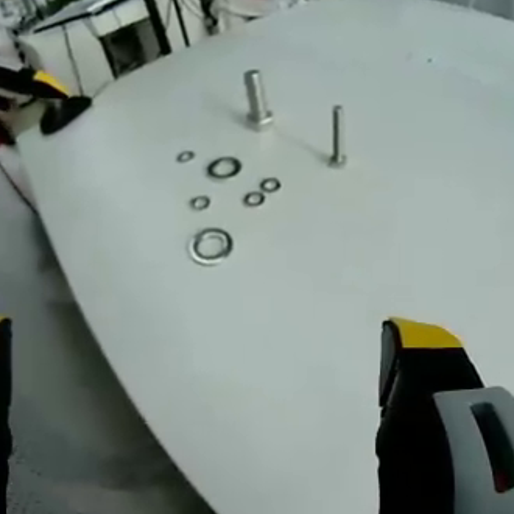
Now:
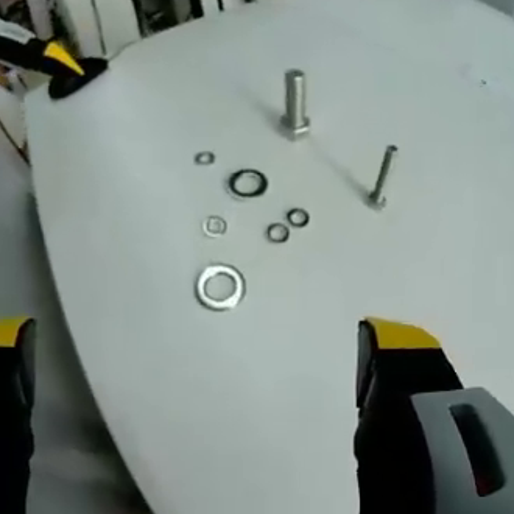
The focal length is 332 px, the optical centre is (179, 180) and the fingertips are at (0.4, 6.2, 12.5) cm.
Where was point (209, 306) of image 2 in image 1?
[201, 263]
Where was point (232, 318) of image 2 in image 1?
[224, 269]
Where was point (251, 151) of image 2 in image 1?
[224, 144]
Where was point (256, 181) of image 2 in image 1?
[231, 165]
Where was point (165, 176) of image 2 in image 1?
[153, 175]
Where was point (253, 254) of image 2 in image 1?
[235, 218]
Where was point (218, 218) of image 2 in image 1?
[202, 197]
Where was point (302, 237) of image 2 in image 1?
[276, 199]
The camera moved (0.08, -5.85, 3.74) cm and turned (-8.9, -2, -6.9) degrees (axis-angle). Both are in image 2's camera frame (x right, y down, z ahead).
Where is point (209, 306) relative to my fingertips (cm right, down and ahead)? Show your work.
Same point in image 1: (201, 263)
Lens distortion: small
Without the rotation = (201, 263) rotated by (8.9, 2, 6.9) degrees = (205, 213)
Shift in y = 213 - 306 = -93 px
Pixels from centre = 213 - 180 = 33 px
Depth = (focal length · move down - pixels from centre · move ahead) / shift = (332 · (-5.85) - 33 · 3.74) / (-93) = (-1942.2 - 123.42) / (-93) = -2065.62 / (-93) = 22.2 cm
Right of the camera ≈ 2.1 cm
Down from the camera ≈ 8.9 cm
Offset = (right, down, depth) - fingertips = (2.1, 8.9, 22.2) - (0.4, 6.2, 12.5) = (1.7, 2.7, 9.7) cm
Between the fingers? no
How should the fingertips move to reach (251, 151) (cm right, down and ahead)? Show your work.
Same point in image 1: (224, 144)
Lens distortion: small
Without the rotation = (224, 144) rotated by (8.9, 2, 6.9) degrees = (245, 97)
Shift in y = 97 - 151 = -54 px
Pixels from centre = 97 - 180 = -83 px
Depth = (focal length · move down - pixels from centre · move ahead) / shift = (332 · (-5.85) - (-83) · 3.74) / (-54) = (-1942.2 - (-310.42)) / (-54) = -1631.78 / (-54) = 30.2 cm
Right of the camera = (x - centre x) · depth / focal length = (251 - 179) · 30.2 / 332 = 6.5 cm
Down from the camera = (y - centre y) · depth / focal length = (151 - 180) · 30.2 / 332 = -2.6 cm
Offset = (right, down, depth) - fingertips = (6.5, -2.6, 30.2) - (0.4, 6.2, 12.5) = (6.1, -8.8, 17.7) cm
Between the fingers? no
